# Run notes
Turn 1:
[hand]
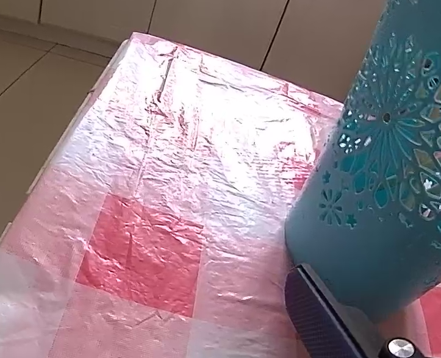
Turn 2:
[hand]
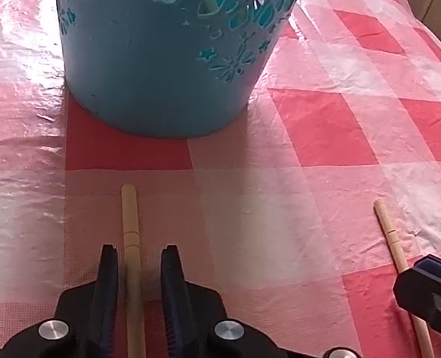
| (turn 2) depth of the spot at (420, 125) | 9 inches |
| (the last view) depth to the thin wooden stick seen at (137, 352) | 4 inches |
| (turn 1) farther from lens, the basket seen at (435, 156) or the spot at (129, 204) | the spot at (129, 204) |
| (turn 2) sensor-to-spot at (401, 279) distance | 6 inches |
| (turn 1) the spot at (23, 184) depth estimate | 28 inches |
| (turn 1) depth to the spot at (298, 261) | 8 inches |
